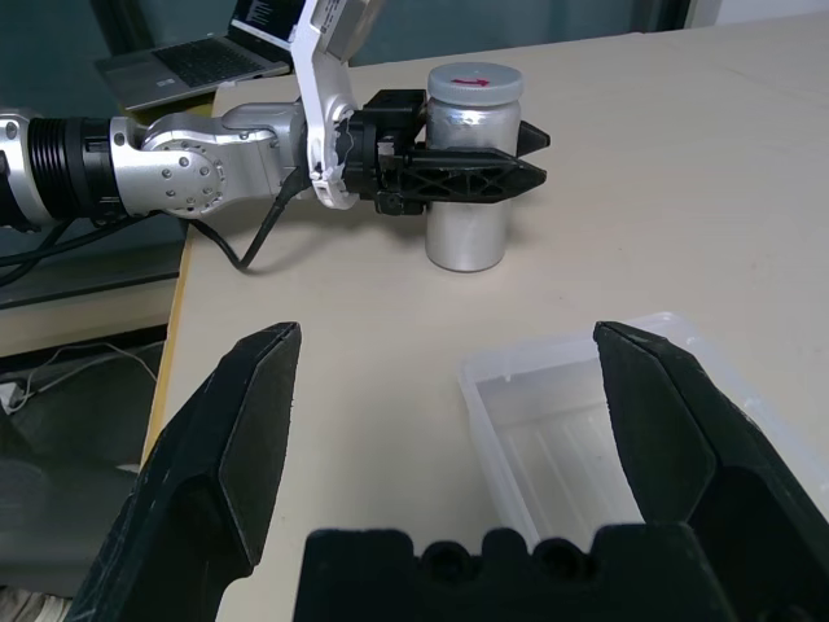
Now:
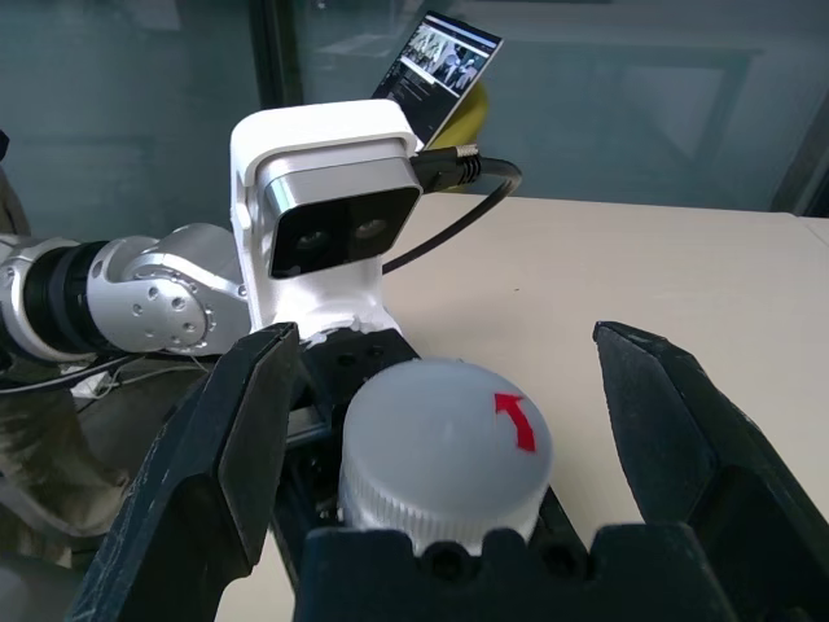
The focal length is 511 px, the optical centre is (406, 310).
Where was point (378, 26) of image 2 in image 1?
out of view
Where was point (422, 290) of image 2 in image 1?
hidden
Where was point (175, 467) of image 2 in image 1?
on the gripper
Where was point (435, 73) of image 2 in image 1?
out of view
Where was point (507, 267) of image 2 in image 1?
hidden
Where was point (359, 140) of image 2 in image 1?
out of view
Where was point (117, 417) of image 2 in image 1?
[44, 425]
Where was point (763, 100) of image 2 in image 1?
out of view
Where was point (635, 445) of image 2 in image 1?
on the gripper
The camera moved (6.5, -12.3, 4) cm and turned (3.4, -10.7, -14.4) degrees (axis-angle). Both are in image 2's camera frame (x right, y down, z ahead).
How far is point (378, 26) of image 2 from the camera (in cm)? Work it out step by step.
Match in image 1: out of view, so can't triangulate
Depth ≈ 113.4 cm
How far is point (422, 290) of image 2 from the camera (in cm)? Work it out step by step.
Match in image 1: hidden, so can't triangulate
Depth ≈ 49.7 cm
